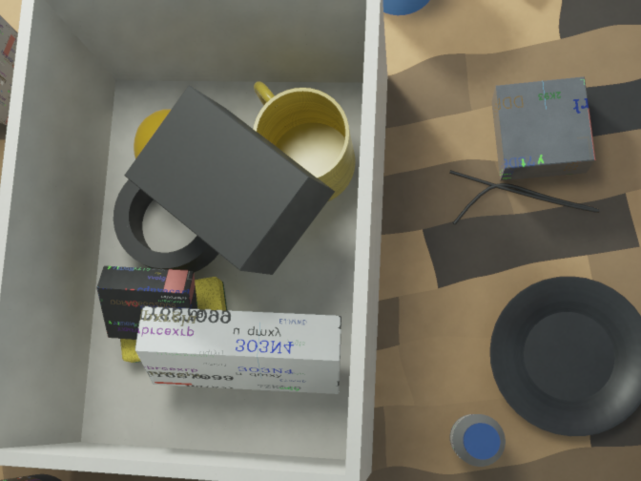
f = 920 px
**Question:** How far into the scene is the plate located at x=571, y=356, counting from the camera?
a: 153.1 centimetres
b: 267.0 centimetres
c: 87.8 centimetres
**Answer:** c: 87.8 centimetres

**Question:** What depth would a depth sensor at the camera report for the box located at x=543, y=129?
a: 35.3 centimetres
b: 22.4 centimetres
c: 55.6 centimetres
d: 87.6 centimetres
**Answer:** d: 87.6 centimetres

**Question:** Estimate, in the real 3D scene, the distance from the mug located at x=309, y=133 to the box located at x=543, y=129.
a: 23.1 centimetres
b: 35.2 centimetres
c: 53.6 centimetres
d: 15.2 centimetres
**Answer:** a: 23.1 centimetres

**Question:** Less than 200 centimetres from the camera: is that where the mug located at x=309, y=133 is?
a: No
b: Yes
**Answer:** b: Yes

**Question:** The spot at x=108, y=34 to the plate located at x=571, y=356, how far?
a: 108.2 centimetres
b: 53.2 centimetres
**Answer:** b: 53.2 centimetres

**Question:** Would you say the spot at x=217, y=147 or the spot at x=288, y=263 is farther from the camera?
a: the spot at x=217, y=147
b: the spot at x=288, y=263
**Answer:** b: the spot at x=288, y=263

